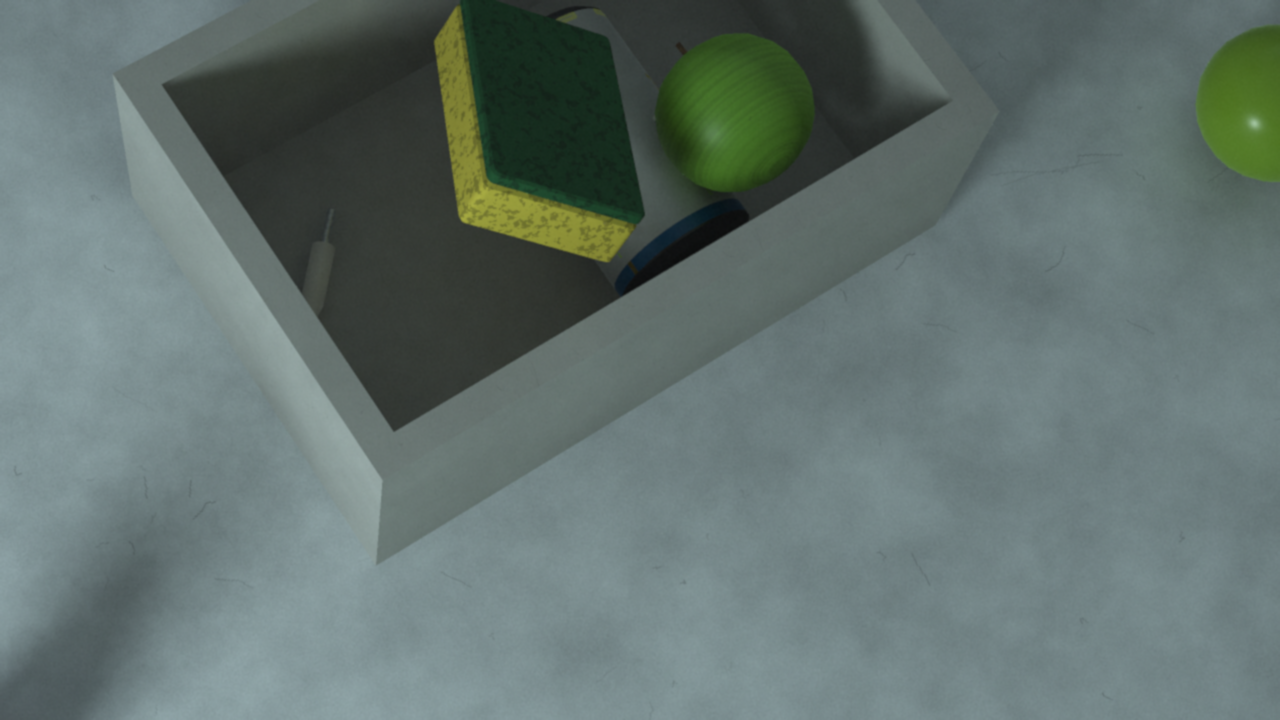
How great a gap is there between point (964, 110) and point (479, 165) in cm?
20.8

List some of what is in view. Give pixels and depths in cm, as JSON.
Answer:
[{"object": "plug", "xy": [319, 266], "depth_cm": 113.4}]

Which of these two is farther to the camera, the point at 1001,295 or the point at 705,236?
the point at 1001,295

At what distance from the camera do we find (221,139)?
3.670 feet

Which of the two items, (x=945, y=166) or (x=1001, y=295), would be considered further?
(x=1001, y=295)

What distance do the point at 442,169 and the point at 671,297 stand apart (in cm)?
17.9

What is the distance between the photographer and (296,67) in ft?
3.61

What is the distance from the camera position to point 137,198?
114.1 centimetres

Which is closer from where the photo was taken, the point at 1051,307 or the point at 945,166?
the point at 945,166

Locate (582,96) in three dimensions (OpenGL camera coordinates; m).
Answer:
(-0.023, 0.107, -1.062)

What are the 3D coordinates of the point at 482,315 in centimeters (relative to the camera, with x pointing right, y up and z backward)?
(-6.9, 2.0, -114.5)

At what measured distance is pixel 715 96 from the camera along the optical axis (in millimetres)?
1061

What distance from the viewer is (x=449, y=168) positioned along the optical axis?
116.8cm

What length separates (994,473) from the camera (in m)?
1.15

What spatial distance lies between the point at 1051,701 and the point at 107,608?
1.316 feet

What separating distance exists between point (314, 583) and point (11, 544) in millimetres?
127

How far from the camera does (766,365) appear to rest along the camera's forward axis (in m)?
1.16

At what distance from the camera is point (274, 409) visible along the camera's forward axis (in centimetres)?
111.9
